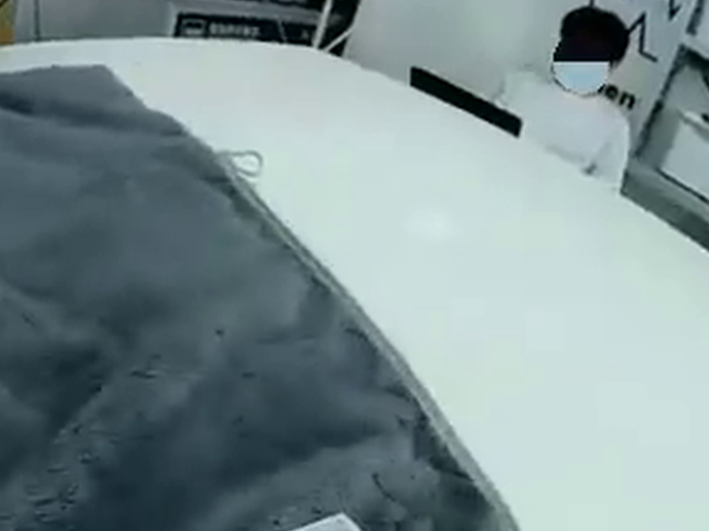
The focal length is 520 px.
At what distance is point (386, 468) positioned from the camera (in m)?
0.201

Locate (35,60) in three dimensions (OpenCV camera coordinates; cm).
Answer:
(-47.8, -31.7, 63.4)

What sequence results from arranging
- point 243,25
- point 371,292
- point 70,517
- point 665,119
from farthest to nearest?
point 243,25, point 665,119, point 371,292, point 70,517

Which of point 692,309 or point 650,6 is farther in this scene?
point 650,6

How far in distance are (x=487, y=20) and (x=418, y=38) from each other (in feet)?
1.244

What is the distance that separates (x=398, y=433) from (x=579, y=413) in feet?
0.450

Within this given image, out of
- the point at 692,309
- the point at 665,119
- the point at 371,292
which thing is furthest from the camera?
the point at 665,119

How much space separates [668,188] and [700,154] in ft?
0.618

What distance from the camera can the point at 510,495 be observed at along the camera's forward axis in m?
0.221

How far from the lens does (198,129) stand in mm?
514

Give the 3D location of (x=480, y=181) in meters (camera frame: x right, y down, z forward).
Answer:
(0.155, -0.106, 0.628)

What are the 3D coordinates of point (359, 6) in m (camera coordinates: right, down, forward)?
(0.016, -1.450, 2.648)

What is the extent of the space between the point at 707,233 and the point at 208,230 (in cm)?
207.4

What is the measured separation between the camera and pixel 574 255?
50.8cm

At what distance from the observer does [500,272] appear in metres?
0.422

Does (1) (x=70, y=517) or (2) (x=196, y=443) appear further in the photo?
(2) (x=196, y=443)

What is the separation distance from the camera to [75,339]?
214 mm

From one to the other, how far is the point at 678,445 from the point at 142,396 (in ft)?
1.056

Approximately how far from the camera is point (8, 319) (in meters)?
0.211

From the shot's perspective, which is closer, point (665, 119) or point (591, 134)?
point (591, 134)

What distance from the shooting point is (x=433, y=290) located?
0.362 meters

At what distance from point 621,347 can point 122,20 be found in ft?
7.301

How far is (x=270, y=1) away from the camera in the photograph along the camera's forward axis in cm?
238.2
